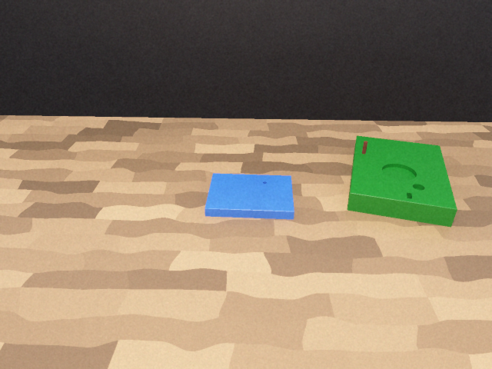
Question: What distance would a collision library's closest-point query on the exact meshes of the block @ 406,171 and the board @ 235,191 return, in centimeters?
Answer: around 6 cm

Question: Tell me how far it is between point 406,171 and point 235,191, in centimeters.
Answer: around 20 cm

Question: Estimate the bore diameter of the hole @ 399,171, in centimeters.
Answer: around 4 cm

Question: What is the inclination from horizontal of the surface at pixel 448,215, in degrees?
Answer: around 90 degrees

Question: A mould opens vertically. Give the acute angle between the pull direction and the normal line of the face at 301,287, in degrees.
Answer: around 0 degrees

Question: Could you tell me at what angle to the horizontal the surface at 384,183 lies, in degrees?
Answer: around 0 degrees

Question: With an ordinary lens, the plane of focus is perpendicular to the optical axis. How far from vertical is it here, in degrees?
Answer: around 32 degrees

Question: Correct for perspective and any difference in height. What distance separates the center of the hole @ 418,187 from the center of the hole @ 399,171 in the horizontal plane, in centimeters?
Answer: around 3 cm

